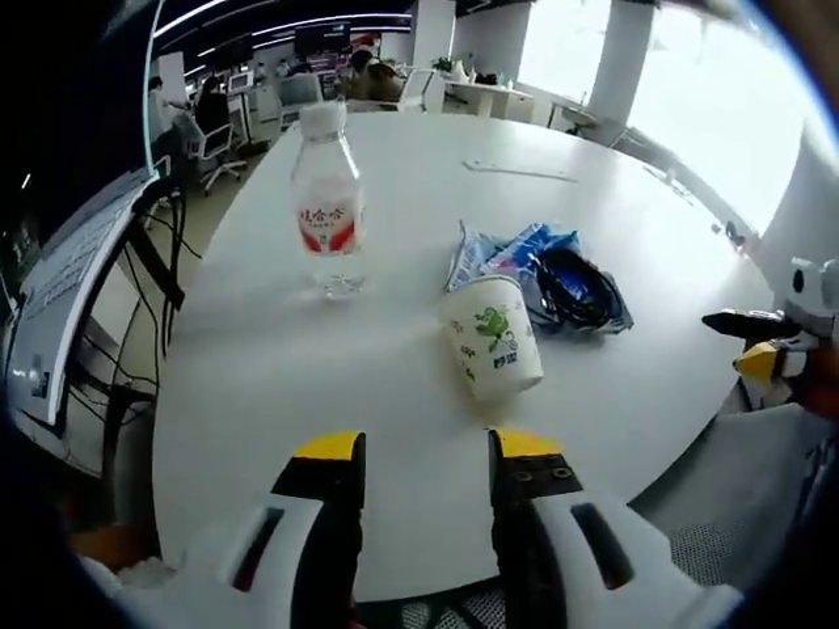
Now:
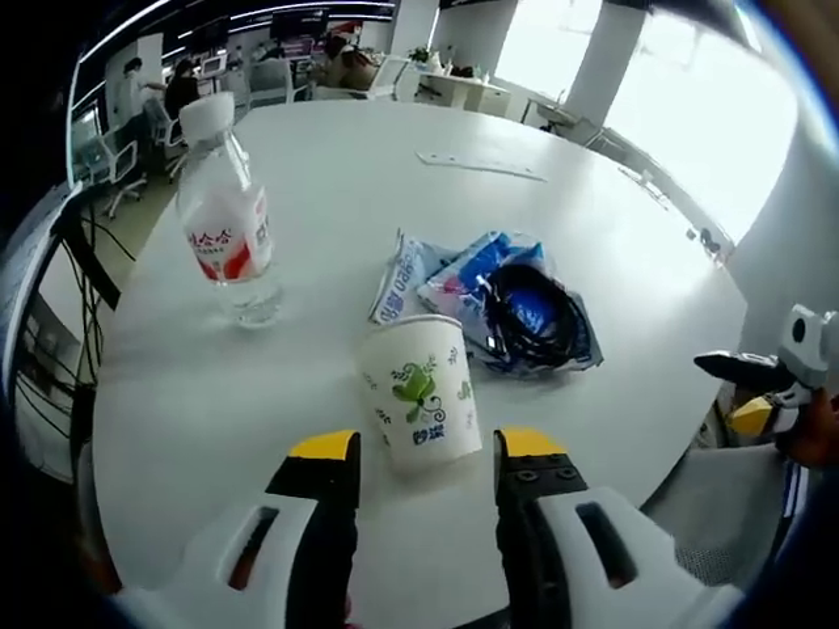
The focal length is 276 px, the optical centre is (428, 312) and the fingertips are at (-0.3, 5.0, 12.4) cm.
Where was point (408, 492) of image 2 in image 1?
[482, 425]
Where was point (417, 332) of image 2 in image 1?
[491, 286]
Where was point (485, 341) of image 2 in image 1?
[539, 303]
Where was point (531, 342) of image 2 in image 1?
[575, 306]
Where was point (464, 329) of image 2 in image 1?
[523, 291]
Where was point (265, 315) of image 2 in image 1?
[350, 288]
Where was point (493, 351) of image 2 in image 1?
[545, 312]
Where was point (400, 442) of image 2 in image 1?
[484, 368]
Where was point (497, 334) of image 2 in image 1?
[548, 297]
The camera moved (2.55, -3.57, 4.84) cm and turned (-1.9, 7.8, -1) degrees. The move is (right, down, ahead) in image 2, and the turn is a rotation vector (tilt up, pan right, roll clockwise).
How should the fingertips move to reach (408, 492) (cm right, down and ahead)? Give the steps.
Match in image 1: (482, 425)
Lens distortion: too large to triangulate
Estimated depth ≈ 15.1 cm
Right of the camera ≈ -1.3 cm
Down from the camera ≈ 11.6 cm
From the fingertips = (right, down, depth) - fingertips = (-1.3, 11.6, 15.1) - (-0.3, 5.0, 12.4) = (-1.0, 6.6, 2.7) cm
Would closing now pinch that exact spot? no
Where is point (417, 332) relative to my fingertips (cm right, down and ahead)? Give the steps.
Match in image 1: (491, 286)
Lens distortion: small
Without the rotation = (491, 286) rotated by (1.9, -7.8, 1) degrees = (453, 278)
Disparity in y = 278 - 332 = -54 px
Pixels from centre = 278 - 312 = -34 px
Depth = (focal length * move down - pixels from centre * move ahead) / disparity = (276 * (-3.57) - (-34) * 4.84) / (-54) = (-985.32 - (-164.56)) / (-54) = -820.76 / (-54) = 15.2 cm
Right of the camera = (x - centre x) * depth / focal length = (417 - 428) * 15.2 / 276 = -0.6 cm
Down from the camera = (y - centre y) * depth / focal length = (332 - 312) * 15.2 / 276 = 1.1 cm
From the fingertips = (right, down, depth) - fingertips = (-0.6, 1.1, 15.2) - (-0.3, 5.0, 12.4) = (-0.3, -3.9, 2.8) cm
Would closing now pinch that exact spot? no
